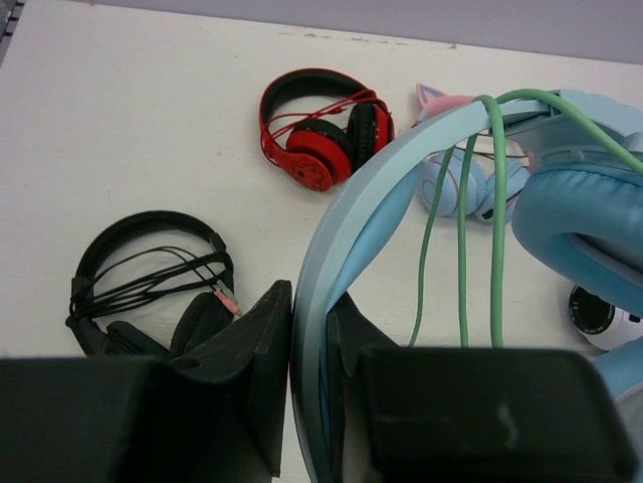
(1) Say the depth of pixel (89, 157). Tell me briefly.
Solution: Around 0.491 metres.
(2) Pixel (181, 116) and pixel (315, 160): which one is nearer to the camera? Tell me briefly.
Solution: Pixel (315, 160) is in front.
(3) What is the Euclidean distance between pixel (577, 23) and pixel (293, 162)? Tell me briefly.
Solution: It's about 0.506 metres.
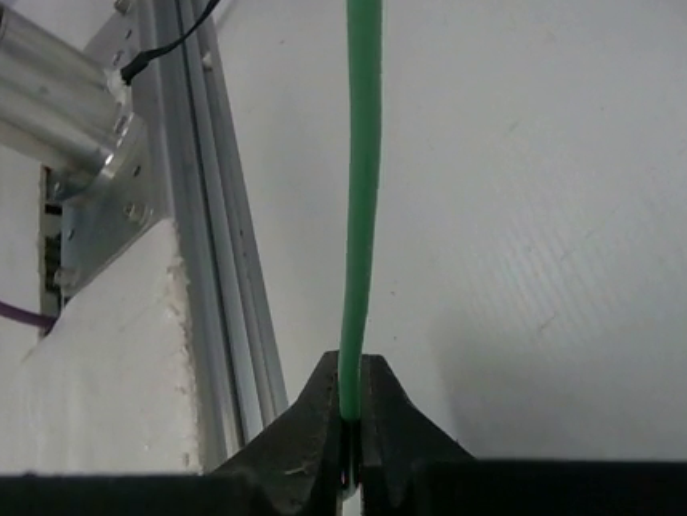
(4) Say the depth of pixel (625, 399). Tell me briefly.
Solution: Around 0.147 metres.
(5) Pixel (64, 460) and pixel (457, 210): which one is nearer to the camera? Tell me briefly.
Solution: Pixel (457, 210) is in front.
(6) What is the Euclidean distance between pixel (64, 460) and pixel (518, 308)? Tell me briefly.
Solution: It's about 0.222 metres.
